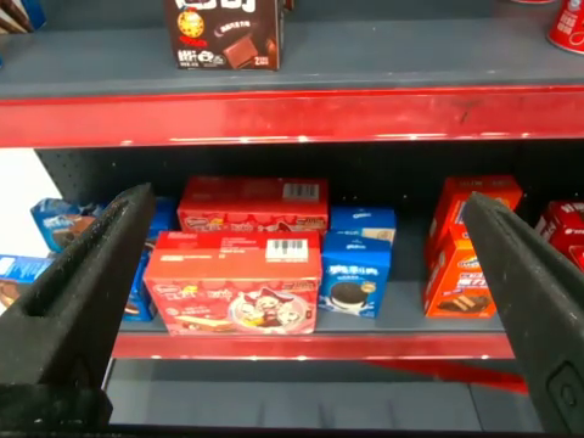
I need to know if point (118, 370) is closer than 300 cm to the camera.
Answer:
Yes.
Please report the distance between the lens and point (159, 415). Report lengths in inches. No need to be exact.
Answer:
About 38 in.
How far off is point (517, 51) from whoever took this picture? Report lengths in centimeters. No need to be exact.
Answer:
About 36 cm.
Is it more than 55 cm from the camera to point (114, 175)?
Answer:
Yes.
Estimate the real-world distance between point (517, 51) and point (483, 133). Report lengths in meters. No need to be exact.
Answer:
About 0.10 m.
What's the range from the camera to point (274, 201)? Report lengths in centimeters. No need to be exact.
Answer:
About 63 cm.
